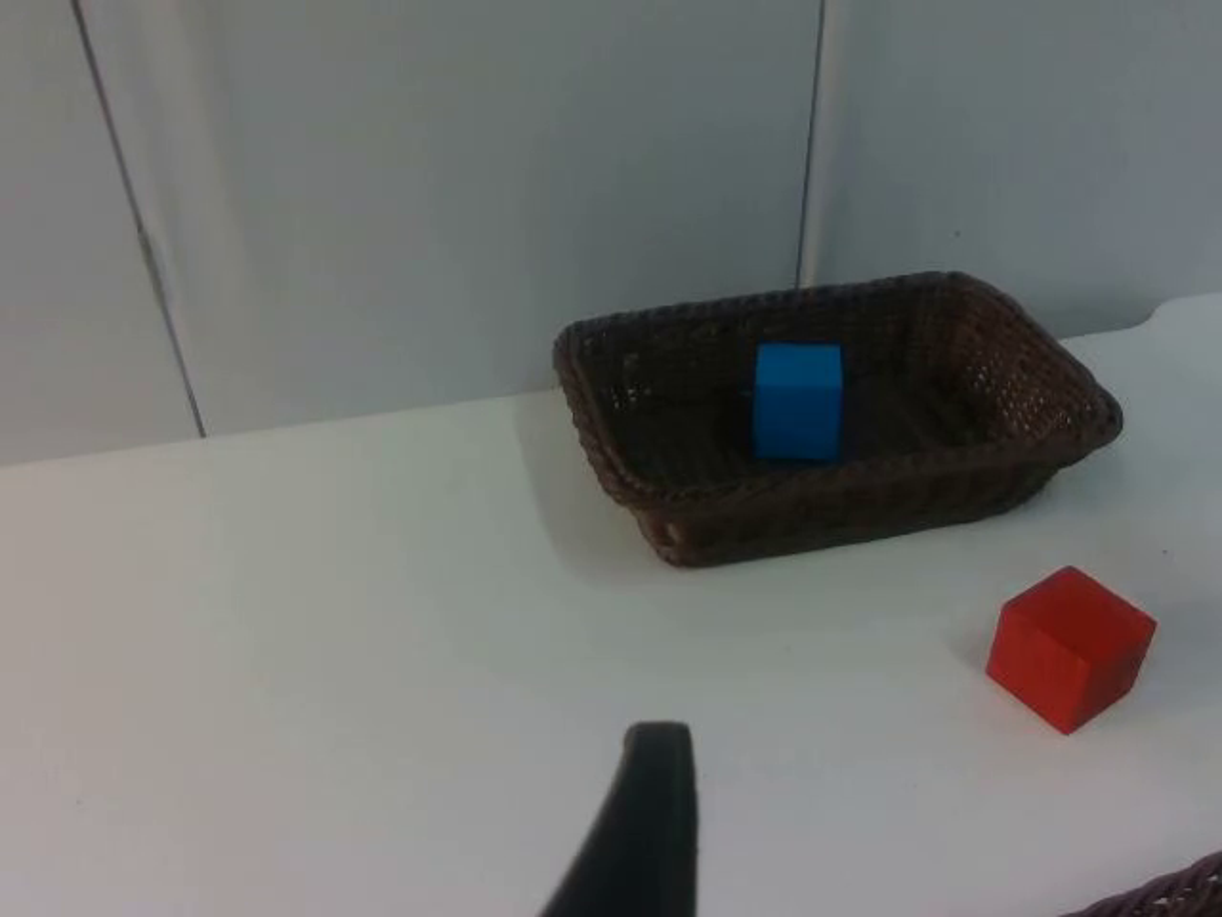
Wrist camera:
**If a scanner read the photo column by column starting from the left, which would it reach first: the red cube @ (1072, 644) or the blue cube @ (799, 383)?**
the blue cube

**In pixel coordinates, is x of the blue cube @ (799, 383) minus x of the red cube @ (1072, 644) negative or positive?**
negative

